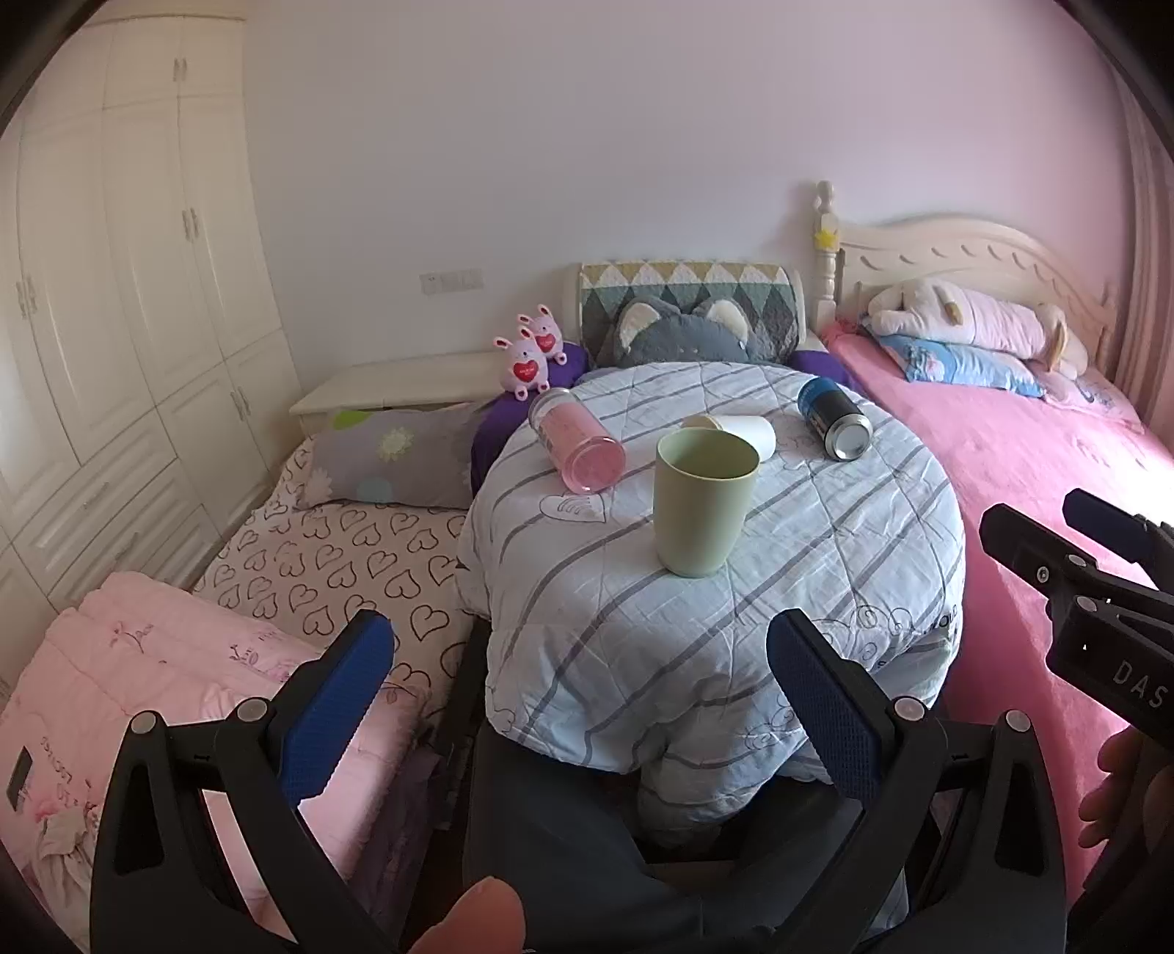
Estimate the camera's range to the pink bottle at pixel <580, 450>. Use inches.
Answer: Around 17.1 in
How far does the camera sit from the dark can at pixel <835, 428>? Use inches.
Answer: Around 17.5 in
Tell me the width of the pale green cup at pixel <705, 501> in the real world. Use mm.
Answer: Around 73 mm
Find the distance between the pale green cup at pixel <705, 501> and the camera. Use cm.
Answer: Around 30.3 cm
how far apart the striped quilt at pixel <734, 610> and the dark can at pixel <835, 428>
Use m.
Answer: Around 0.262 m
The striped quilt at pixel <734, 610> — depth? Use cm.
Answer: Around 32.3 cm
